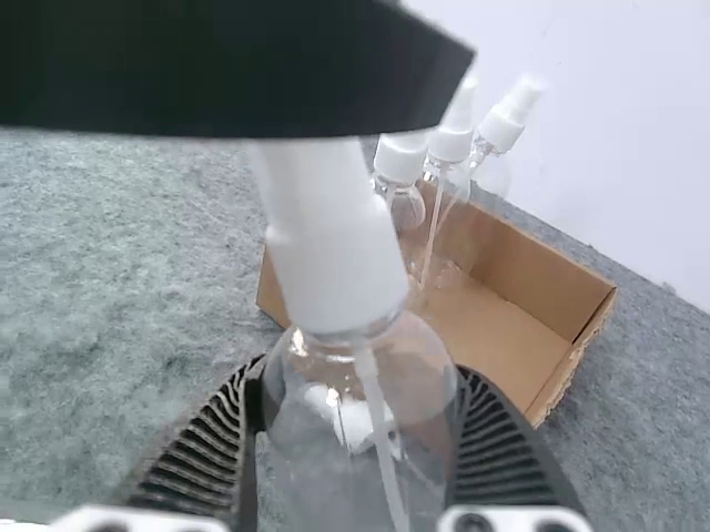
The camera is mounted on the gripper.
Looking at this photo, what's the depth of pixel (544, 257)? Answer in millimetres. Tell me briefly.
The camera sees pixel (544, 257) at a depth of 325 millimetres.
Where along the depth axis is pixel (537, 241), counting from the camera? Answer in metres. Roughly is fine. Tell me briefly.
Relative to the camera, pixel (537, 241) sits at a depth of 0.33 metres.
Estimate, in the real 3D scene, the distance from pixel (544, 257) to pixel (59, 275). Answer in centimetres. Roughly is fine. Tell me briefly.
Pixel (544, 257) and pixel (59, 275) are 29 centimetres apart.
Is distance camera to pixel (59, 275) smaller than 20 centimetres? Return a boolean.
false
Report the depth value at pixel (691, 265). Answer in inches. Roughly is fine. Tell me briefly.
In camera coordinates, pixel (691, 265) has a depth of 16 inches.
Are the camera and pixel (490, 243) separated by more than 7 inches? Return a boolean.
true
